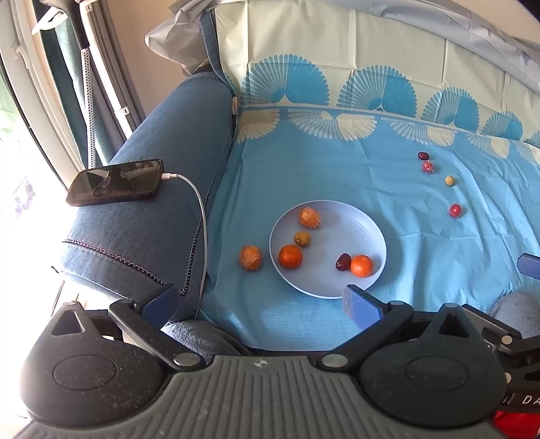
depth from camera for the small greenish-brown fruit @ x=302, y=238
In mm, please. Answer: 413
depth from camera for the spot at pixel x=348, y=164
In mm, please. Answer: 565
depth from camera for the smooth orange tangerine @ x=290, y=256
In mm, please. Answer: 383
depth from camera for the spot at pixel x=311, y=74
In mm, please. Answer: 622
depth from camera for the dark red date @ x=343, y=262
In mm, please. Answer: 378
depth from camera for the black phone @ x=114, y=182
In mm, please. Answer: 323
